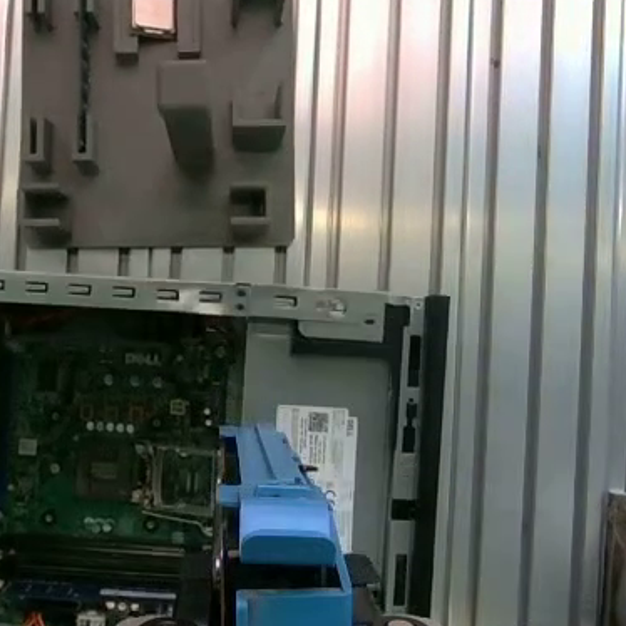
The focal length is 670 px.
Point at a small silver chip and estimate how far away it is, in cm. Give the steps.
Position in the image: (153, 4)
Opposite edges: (133, 13), (174, 13)
Apparent size = 174 - 133 = 41 px
Actual size ≈ 3.1 cm
Distance = focal length · actual size / apparent size = 670 · 3.1 / 41 = 50.7 cm
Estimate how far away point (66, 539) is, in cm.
48.4
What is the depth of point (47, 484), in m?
0.487
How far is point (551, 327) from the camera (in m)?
0.512
